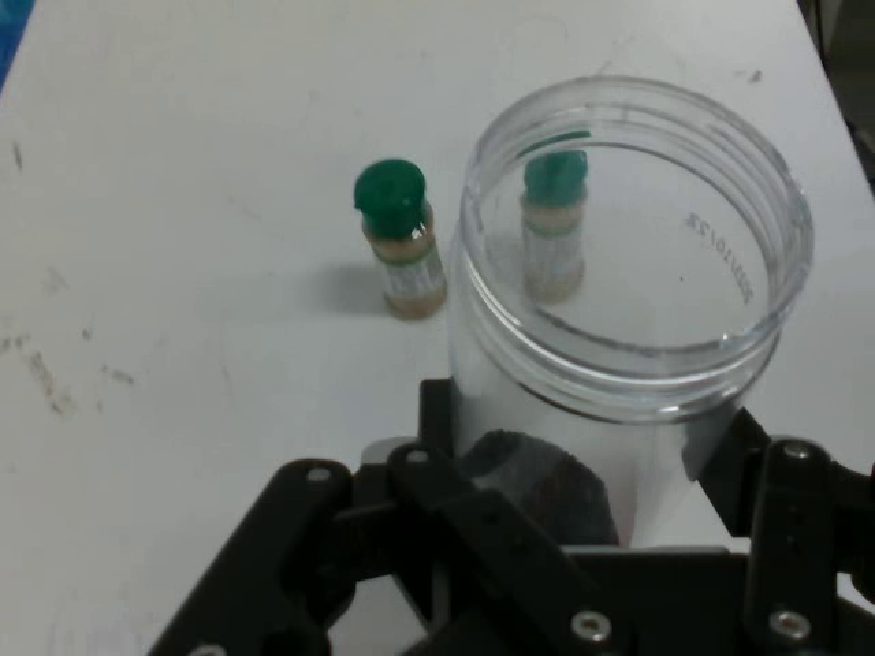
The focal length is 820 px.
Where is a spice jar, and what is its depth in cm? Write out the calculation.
Location: (393, 205)
Endpoints: (371, 246), (432, 232)
Span in pixels = sqrt((432 - 371)^2 + (246 - 232)^2) = 63 px
Actual span ≈ 3.3 cm
Depth = focal length * actual span / span in pixels = 820 * 3.3 / 63 = 43.0 cm
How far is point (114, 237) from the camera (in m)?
0.55
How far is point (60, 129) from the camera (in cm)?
60.8
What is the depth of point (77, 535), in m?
0.44
